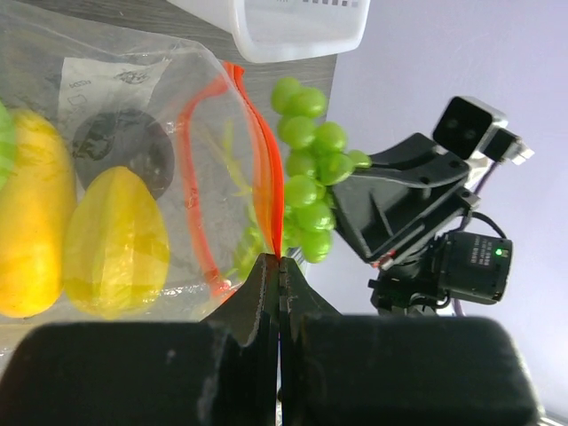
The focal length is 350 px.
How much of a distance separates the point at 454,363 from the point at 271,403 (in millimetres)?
52

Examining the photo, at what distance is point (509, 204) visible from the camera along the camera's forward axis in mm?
744

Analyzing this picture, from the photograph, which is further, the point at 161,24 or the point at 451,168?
the point at 161,24

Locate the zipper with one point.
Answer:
[275, 213]

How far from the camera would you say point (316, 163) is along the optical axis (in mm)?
208

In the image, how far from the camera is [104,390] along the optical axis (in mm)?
30

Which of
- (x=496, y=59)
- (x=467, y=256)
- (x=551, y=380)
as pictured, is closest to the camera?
(x=467, y=256)

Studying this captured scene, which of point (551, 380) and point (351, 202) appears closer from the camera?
point (351, 202)

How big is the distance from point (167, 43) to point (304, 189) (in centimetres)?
21.3

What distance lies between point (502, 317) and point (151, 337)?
39.29 inches

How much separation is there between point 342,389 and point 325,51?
1.357 ft

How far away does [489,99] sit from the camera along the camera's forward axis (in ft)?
2.28

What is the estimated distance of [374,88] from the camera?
30.62 inches

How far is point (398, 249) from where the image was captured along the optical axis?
0.846 ft

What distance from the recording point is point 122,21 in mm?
267

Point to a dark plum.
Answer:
(124, 151)

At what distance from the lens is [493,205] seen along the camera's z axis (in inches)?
29.90

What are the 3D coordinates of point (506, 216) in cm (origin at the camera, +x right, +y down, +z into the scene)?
(48.5, 0.4, 75.6)

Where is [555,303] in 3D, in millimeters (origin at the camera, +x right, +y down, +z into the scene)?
(609, 200, 775)
